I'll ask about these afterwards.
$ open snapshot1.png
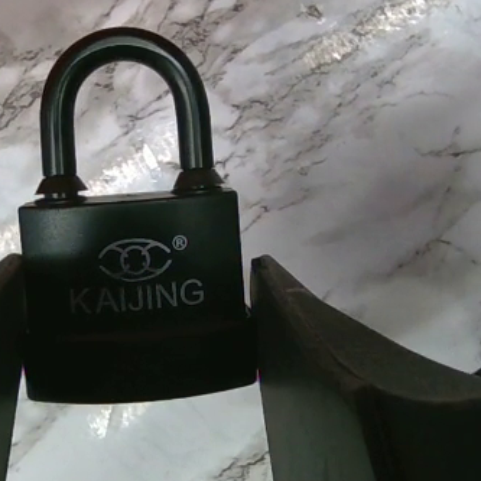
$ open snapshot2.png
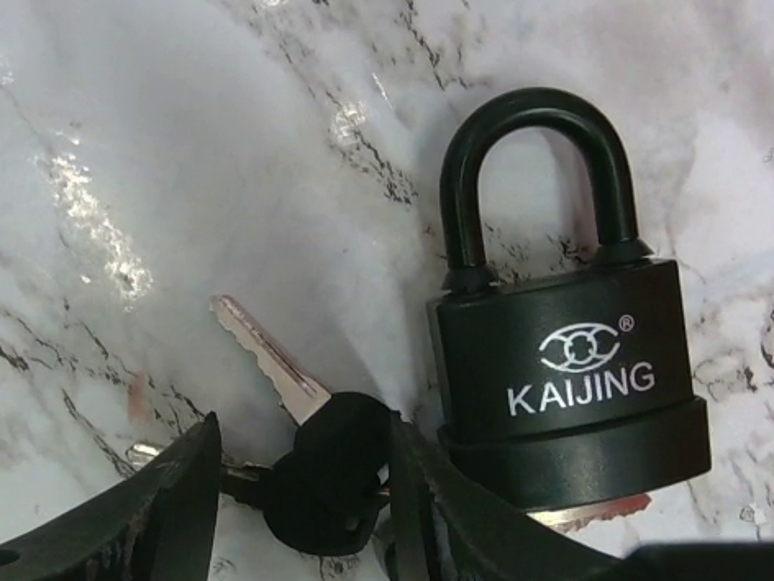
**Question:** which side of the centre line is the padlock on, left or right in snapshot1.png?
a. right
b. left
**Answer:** b. left

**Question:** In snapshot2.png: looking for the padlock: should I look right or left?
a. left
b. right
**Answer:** b. right

